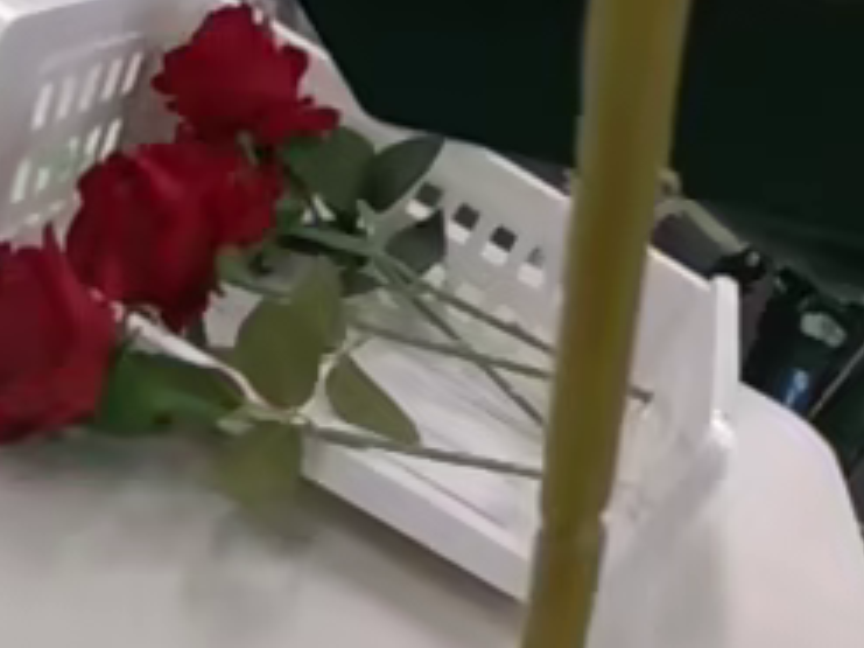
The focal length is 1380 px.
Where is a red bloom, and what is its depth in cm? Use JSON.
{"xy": [152, 225], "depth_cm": 59.8}
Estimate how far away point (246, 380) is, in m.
0.555
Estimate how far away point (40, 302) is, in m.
0.508
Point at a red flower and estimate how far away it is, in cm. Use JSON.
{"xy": [22, 345], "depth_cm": 50.8}
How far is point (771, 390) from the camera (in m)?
1.249
